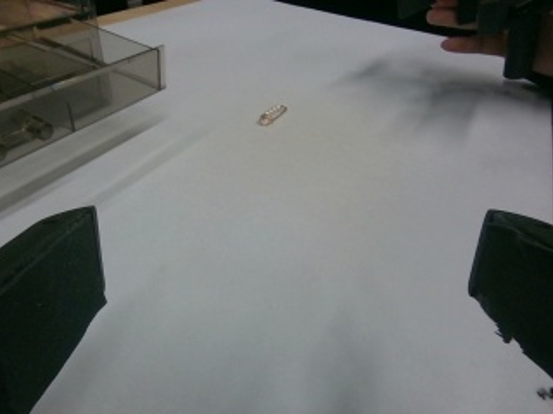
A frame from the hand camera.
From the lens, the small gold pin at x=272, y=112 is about 31.6 centimetres away.
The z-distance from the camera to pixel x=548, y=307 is 7.1 centimetres.
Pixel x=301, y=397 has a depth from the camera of 14.3 centimetres.
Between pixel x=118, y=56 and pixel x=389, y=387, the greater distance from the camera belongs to pixel x=118, y=56.
